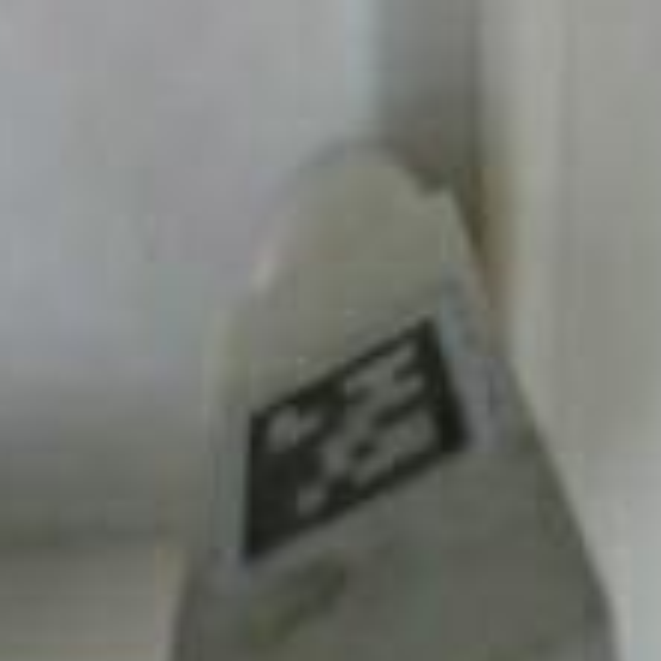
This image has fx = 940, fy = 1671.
Work out how far the spot at column 628, row 443 is from the camera's viewpoint. [cm] No need to be exact. Tell me briefly.
Answer: It's roughly 13 centimeters from the lens.
Work out how far the spot at column 324, row 128 is from the camera's viewpoint. [cm] No need to be exact. Tell me briefly.
Answer: It's roughly 14 centimeters from the lens.
Work out how far the spot at column 199, row 628 is from the camera's viewpoint. [cm] No need to be exact. Tell me briefly.
Answer: It's roughly 7 centimeters from the lens.
Work out how far the spot at column 628, row 300 is from the camera's viewpoint. [cm] No need to be exact. Tell me briefly.
Answer: It's roughly 12 centimeters from the lens.
Work out how far the spot at column 330, row 98 is from the camera's viewpoint. [cm] No need to be exact. Tell me briefly.
Answer: It's roughly 14 centimeters from the lens.
